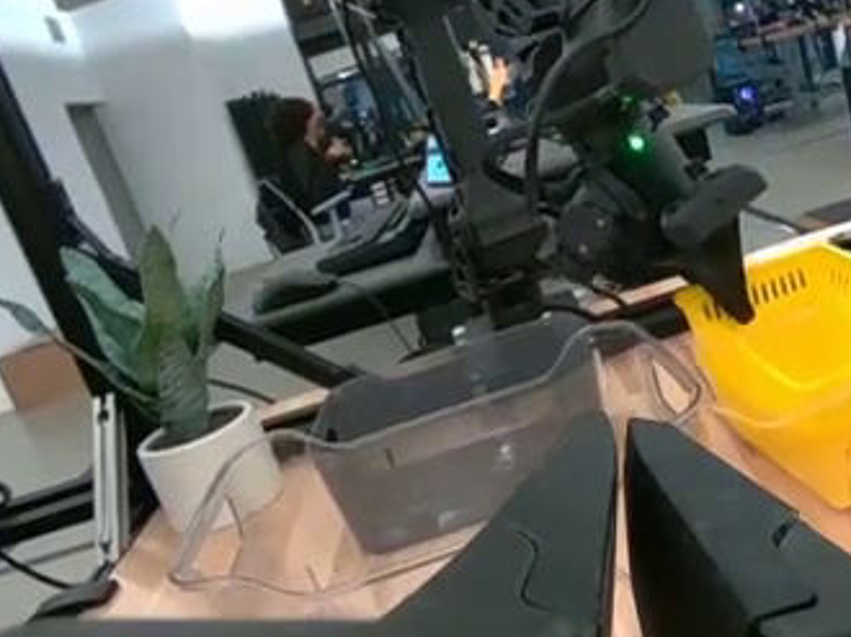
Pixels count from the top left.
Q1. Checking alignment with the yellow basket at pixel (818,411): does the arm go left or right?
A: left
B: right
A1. B

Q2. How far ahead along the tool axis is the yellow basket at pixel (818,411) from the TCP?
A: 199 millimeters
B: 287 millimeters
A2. B

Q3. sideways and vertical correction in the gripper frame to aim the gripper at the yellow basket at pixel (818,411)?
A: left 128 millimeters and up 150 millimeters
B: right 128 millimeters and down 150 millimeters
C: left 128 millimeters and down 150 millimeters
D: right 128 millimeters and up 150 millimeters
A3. B

